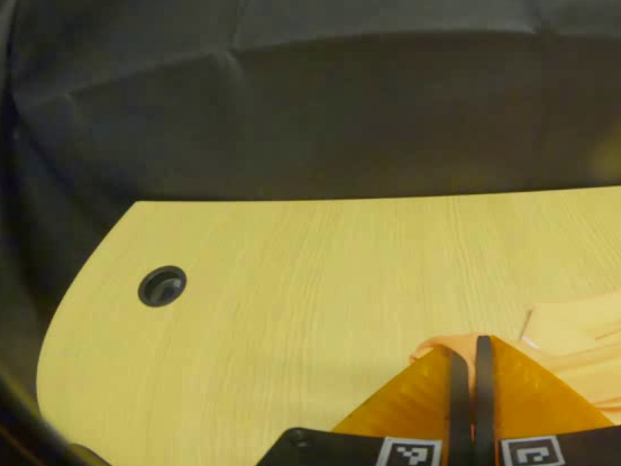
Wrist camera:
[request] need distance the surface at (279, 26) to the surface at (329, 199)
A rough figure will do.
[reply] 0.21m
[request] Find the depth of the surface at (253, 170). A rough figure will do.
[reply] 0.40m
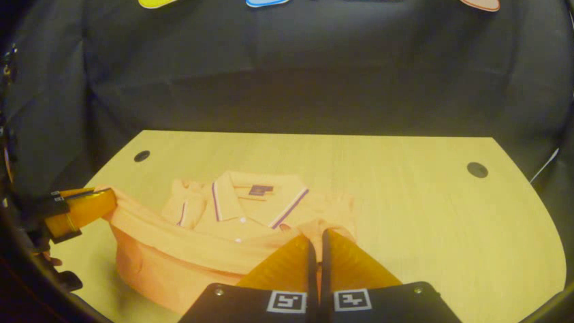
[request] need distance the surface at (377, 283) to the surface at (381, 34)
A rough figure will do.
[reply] 0.47m
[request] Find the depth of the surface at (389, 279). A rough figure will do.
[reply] 0.08m
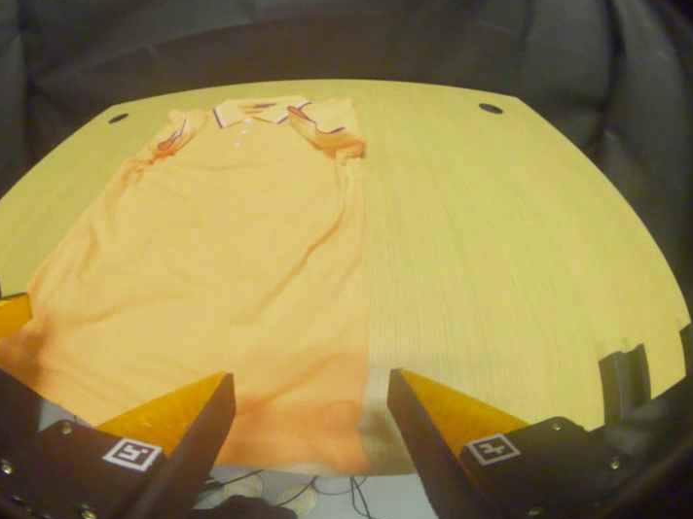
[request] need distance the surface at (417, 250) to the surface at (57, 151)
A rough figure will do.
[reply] 0.77m
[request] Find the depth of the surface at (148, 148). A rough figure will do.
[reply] 0.36m
